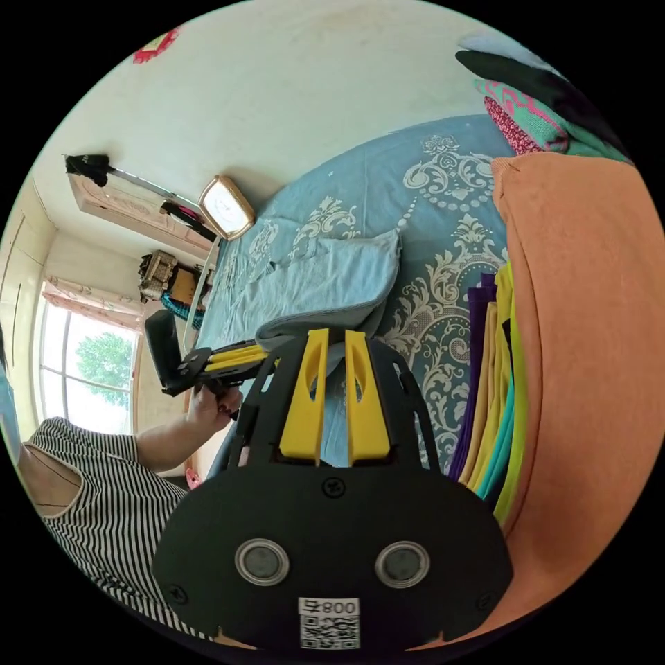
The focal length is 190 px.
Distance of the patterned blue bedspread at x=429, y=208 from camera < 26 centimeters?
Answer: no
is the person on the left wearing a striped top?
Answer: yes, they have on a black and white striped top.
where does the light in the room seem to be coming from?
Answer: it looks like daylight coming in through the window on the left.
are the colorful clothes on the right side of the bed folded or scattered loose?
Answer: folded and stacked
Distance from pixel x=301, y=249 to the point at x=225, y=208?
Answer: approx. 88.5 centimeters
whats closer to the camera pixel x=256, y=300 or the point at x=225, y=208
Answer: pixel x=256, y=300
